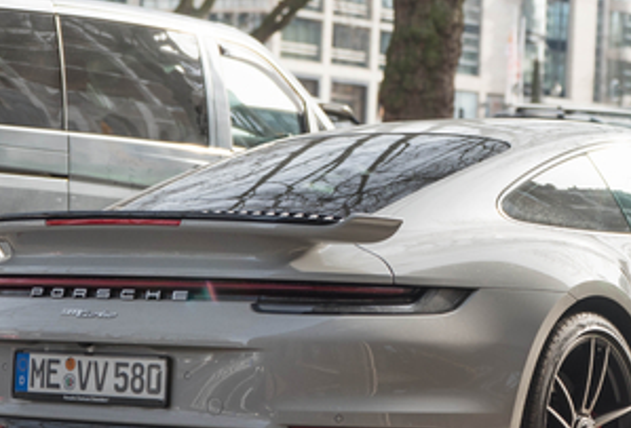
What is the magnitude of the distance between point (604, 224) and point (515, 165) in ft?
1.24

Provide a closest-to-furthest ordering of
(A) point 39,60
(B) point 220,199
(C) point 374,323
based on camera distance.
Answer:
(C) point 374,323 < (B) point 220,199 < (A) point 39,60

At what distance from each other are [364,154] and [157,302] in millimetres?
1087

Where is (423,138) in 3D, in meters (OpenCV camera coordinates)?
(0.36, -0.25, 5.38)

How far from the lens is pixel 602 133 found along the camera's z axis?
18.4 ft

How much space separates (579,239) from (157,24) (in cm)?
433

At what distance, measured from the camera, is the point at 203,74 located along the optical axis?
29.4 ft

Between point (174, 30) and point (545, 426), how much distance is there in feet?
15.8

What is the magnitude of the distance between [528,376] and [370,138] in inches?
50.3

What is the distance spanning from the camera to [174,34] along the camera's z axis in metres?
8.90

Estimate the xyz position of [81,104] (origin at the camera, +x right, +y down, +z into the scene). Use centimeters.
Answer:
(-118, -55, 829)

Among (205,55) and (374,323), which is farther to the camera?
(205,55)

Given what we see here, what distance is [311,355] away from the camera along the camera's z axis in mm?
4231

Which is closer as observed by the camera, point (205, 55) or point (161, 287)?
point (161, 287)

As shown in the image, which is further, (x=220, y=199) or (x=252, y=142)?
(x=252, y=142)

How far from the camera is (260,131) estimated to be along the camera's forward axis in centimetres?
927

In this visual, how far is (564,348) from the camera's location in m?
4.63

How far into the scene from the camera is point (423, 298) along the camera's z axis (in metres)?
4.37

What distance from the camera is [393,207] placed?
4.67m

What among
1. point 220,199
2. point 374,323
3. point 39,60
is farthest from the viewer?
point 39,60

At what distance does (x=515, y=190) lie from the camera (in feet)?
16.3

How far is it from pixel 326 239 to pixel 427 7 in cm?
1145

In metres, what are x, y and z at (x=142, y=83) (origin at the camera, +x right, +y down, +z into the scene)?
(-0.91, -0.69, 8.62)
